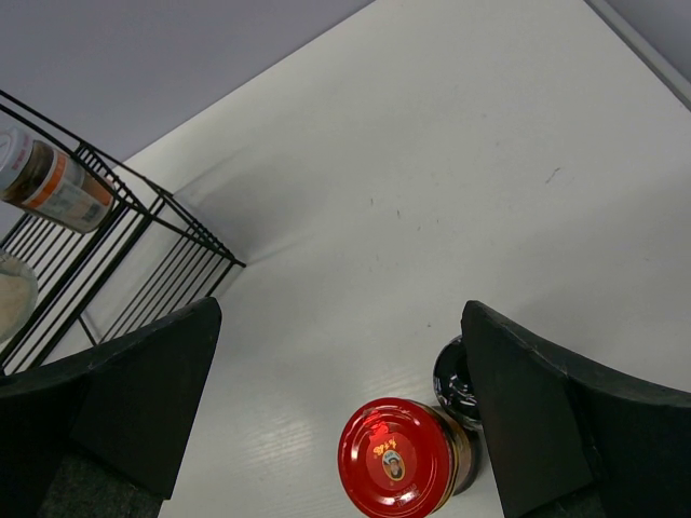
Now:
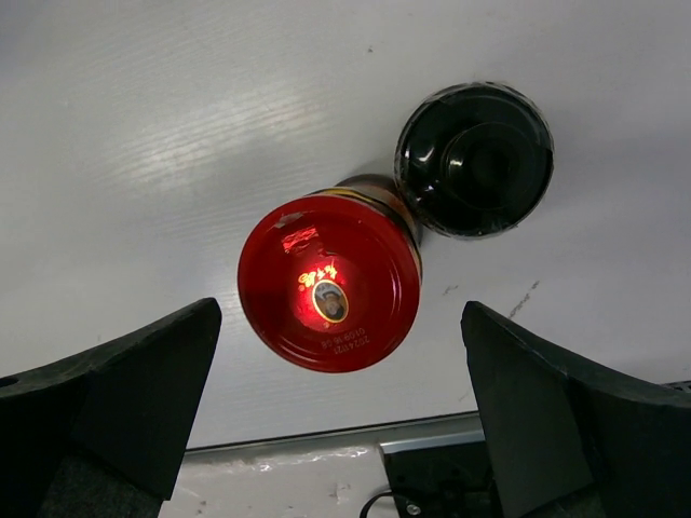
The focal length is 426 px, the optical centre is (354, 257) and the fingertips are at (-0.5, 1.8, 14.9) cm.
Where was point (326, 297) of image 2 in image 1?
[390, 462]
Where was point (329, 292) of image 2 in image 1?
[392, 458]
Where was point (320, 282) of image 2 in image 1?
[386, 452]
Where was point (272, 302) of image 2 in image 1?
[358, 471]
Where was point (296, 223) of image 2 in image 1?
[371, 415]
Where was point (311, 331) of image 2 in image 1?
[383, 490]
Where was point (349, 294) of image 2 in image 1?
[404, 458]
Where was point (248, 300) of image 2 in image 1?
[344, 473]
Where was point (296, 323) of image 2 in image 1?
[373, 484]
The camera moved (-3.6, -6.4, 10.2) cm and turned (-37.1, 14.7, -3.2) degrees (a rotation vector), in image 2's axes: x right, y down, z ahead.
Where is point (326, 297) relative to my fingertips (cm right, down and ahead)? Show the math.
Match in image 1: (390, 462)
Lens distortion: small
Corrected for the turn = (390, 462) rotated by (37.1, -14.7, 3.2) degrees = (274, 169)
Parallax in y = 169 - 297 = -128 px
Pixels from centre = 169 - 257 = -88 px
Depth = (focal length * move down - pixels from centre * move ahead) / parallax = (426 * (-6.4) - (-88) * 10.2) / (-128) = (-2726.4 - (-897.6)) / (-128) = -1828.8 / (-128) = 14.3 cm
Right of the camera = (x - centre x) * depth / focal length = (326 - 354) * 14.3 / 426 = -0.9 cm
Down from the camera = (y - centre y) * depth / focal length = (297 - 257) * 14.3 / 426 = 1.3 cm
Offset = (right, down, depth) - fingertips = (-0.9, 1.3, 14.3) - (-0.5, 1.8, 14.9) = (-0.4, -0.5, -0.6) cm
Between the fingers? yes
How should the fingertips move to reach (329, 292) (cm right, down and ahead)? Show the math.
Match in image 1: (392, 458)
Lens distortion: small
Corrected for the turn = (392, 458) rotated by (37.1, -14.7, 3.2) degrees = (276, 166)
Parallax in y = 166 - 292 = -126 px
Pixels from centre = 166 - 257 = -91 px
Depth = (focal length * move down - pixels from centre * move ahead) / parallax = (426 * (-6.4) - (-91) * 10.2) / (-126) = (-2726.4 - (-928.2)) / (-126) = -1798.2 / (-126) = 14.3 cm
Right of the camera = (x - centre x) * depth / focal length = (329 - 354) * 14.3 / 426 = -0.8 cm
Down from the camera = (y - centre y) * depth / focal length = (292 - 257) * 14.3 / 426 = 1.2 cm
Offset = (right, down, depth) - fingertips = (-0.8, 1.2, 14.3) - (-0.5, 1.8, 14.9) = (-0.3, -0.6, -0.6) cm
Between the fingers? yes
